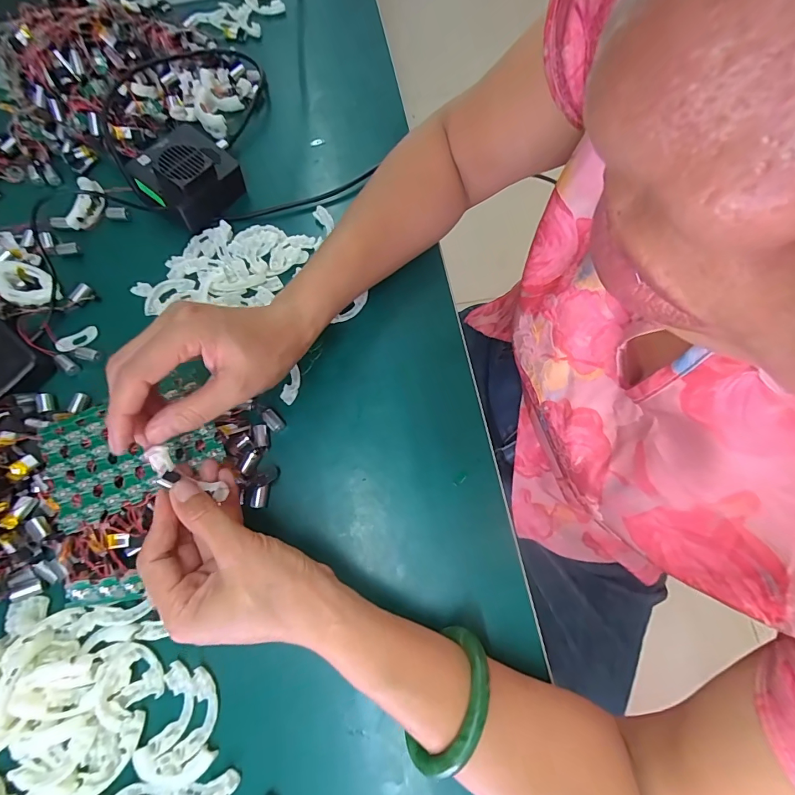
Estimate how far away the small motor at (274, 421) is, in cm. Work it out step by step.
Endpoints: (263, 409), (281, 430)
Physical size ~ 2.4 cm
Apparent size = sqrt((281 - 263)**2 + (430 - 409)**2) = 28 px
Focal length ~ 410 px
Distance from the camera = focal length * physical size / apparent size = 410 * 2.4 / 28 = 35.1 cm
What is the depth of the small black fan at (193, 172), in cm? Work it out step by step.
Endpoints: (147, 148), (220, 219)
Physical size ~ 9.6 cm
Apparent size = sqrt((220 - 147)**2 + (219 - 148)**2) = 102 px
Distance from the camera = focal length * physical size / apparent size = 410 * 9.6 / 102 = 38.6 cm
